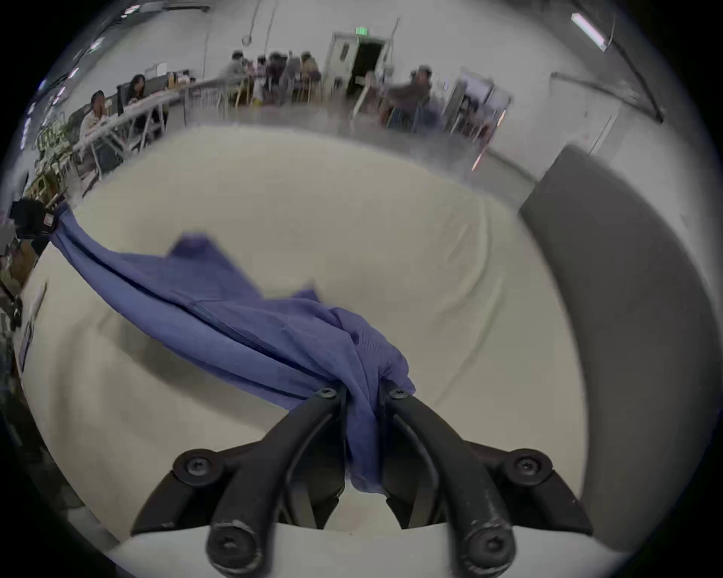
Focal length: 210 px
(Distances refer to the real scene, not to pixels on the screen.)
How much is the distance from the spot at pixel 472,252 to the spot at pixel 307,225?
35cm
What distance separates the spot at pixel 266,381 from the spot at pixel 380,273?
24cm
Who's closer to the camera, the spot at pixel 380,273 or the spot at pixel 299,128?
The spot at pixel 380,273
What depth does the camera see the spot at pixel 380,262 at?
35cm
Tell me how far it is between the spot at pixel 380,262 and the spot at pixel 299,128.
246cm
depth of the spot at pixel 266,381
16cm
